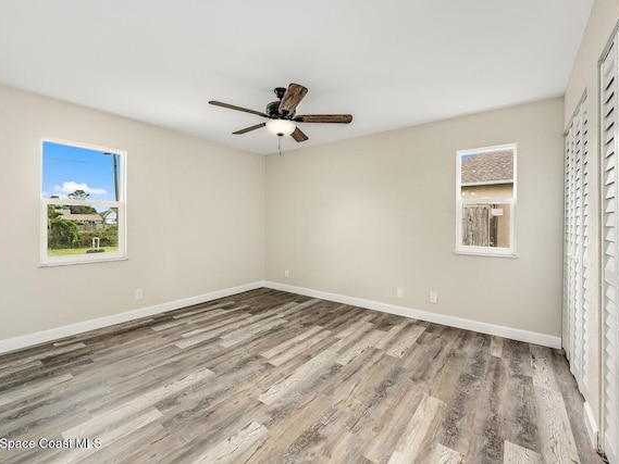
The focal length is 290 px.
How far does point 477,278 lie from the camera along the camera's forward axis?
3.48 meters

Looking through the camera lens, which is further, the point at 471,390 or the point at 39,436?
the point at 471,390

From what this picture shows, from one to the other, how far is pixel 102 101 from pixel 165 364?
2893 millimetres

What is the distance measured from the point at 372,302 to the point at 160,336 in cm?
286

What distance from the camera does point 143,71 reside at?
2501 millimetres

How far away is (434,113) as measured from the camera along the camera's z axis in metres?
3.47

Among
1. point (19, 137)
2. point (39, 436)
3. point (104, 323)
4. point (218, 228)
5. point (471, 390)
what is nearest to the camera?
point (39, 436)

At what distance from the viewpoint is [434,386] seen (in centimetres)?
234

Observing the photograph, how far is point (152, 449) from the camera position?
164 cm

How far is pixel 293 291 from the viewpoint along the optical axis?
5.24 m

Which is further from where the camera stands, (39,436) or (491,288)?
(491,288)

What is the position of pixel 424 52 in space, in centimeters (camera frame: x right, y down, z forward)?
(90, -141, 226)

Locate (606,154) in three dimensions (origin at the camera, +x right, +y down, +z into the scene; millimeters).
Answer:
(1523, -397, 1505)

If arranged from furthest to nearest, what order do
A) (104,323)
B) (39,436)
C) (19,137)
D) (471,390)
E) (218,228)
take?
(218,228) → (104,323) → (19,137) → (471,390) → (39,436)

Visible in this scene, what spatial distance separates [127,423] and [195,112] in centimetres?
313

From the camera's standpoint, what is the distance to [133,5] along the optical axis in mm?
1763

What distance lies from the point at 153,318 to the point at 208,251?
4.27ft

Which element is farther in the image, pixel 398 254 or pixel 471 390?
pixel 398 254

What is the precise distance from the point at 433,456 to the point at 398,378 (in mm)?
814

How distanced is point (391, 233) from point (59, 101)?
4.30 meters

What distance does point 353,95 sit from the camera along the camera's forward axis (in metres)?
2.98

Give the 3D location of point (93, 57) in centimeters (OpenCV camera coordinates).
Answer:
(-177, -143, 229)

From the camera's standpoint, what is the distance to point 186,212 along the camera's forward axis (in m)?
4.34
